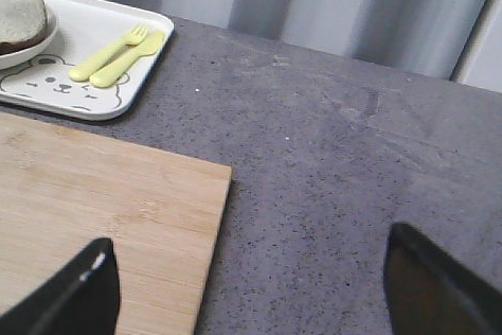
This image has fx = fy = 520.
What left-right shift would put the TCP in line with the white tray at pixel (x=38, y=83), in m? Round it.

Left: 0.21 m

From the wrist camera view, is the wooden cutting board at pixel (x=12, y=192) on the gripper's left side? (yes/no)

Yes

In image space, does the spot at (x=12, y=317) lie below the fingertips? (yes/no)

Yes

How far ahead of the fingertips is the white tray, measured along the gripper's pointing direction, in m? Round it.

About 0.39 m

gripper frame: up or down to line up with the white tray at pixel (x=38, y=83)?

Down

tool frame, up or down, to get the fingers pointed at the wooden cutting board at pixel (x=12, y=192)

Down

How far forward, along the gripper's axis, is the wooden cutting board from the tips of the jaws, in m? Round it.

About 0.23 m

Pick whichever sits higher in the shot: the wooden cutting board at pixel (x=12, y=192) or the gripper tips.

The wooden cutting board at pixel (x=12, y=192)

